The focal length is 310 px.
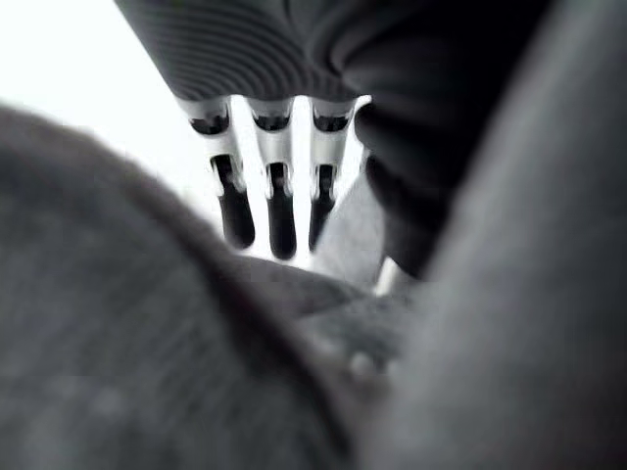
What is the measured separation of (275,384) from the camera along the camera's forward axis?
79 mm

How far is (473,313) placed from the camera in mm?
69

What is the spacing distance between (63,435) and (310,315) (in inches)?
2.60

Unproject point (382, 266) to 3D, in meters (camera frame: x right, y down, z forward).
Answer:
(0.027, 0.006, 0.132)

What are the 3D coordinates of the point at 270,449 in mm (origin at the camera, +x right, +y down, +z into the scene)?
(-11, 45, 70)

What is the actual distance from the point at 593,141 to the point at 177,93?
119mm

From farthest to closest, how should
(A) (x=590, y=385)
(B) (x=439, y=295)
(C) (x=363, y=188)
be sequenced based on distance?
1. (C) (x=363, y=188)
2. (B) (x=439, y=295)
3. (A) (x=590, y=385)

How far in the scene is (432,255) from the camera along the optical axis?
3.74 inches

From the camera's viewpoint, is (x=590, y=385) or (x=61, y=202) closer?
(x=590, y=385)

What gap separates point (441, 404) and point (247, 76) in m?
0.10

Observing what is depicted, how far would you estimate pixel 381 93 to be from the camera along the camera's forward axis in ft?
0.26

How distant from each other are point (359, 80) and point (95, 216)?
8.4 centimetres

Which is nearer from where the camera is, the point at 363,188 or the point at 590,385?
the point at 590,385

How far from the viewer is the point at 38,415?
7.1 cm

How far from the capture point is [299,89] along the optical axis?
0.10 m

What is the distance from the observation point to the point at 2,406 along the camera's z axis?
7.0 cm

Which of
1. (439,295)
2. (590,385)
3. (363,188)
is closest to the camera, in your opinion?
(590,385)

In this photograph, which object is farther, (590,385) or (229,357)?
(229,357)

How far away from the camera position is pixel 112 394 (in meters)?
0.07

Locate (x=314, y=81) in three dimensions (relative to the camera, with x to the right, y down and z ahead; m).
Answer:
(-0.001, -0.049, 0.088)

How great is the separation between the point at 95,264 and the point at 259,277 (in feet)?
0.15

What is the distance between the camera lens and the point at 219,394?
76 mm

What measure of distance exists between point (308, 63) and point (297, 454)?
9.7cm
